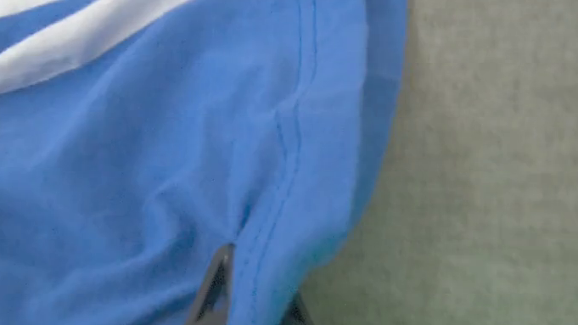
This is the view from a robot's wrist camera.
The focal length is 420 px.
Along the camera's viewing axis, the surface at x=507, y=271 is 10.2 centimeters out.
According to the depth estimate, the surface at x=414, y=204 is 11.6 centimeters from the camera.
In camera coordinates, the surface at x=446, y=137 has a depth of 12.0 centimeters.
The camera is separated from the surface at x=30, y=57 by 19.5 centimeters.
